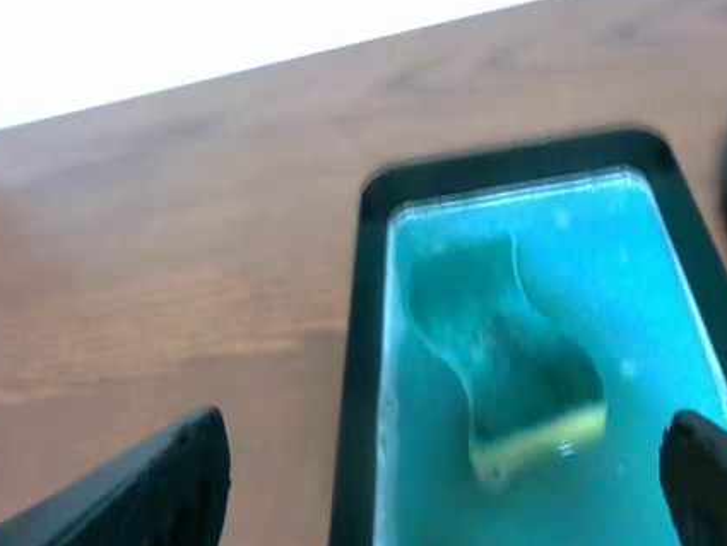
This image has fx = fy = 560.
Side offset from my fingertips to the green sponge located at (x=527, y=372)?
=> Roughly 38 mm to the right.
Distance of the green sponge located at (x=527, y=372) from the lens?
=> That's 257 mm.
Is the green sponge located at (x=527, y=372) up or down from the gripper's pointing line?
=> Go down.
